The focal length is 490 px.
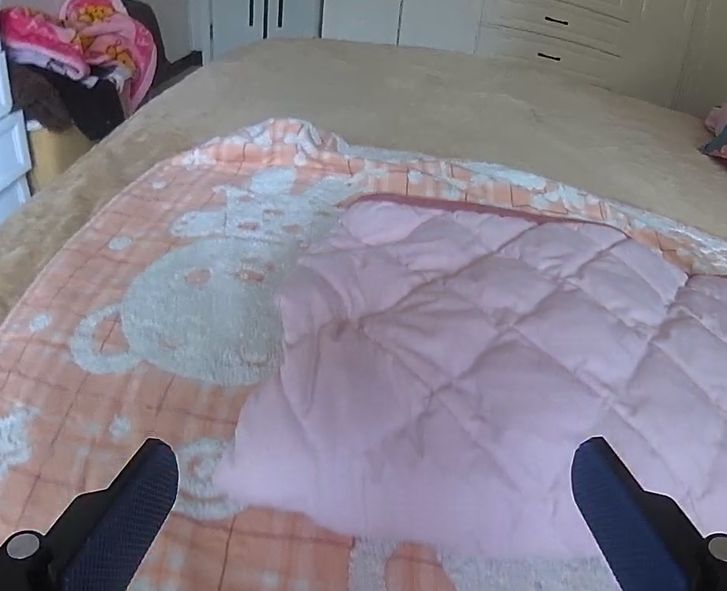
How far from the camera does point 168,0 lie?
2437 mm

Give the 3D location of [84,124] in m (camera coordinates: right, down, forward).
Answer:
(-0.881, -0.547, 1.292)

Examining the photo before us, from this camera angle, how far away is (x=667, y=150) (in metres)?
1.02

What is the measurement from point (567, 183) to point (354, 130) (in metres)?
0.36

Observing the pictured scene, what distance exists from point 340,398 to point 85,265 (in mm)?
343

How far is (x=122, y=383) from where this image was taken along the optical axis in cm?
34.3

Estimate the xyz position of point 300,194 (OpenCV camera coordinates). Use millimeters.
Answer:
(-78, -125, 591)

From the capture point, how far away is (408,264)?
1.208ft

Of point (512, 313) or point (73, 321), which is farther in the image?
point (73, 321)

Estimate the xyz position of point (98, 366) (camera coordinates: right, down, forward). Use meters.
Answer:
(-0.216, 0.056, 0.352)

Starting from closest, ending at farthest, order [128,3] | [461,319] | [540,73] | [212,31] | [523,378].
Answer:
[523,378], [461,319], [540,73], [128,3], [212,31]

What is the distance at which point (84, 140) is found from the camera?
4.364 ft

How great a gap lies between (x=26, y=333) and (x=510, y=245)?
0.43 meters

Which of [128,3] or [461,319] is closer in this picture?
[461,319]

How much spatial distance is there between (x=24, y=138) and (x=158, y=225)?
109.3 cm

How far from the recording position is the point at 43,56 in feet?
3.76

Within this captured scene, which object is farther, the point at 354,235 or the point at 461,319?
the point at 354,235

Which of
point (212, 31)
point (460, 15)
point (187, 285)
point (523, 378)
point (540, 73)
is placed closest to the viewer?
point (523, 378)

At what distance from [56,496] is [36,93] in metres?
1.35

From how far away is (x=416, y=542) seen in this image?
9.74 inches

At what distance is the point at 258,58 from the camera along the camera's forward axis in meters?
1.18

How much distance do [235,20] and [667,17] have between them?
2648 millimetres

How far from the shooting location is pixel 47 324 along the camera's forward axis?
1.228 ft
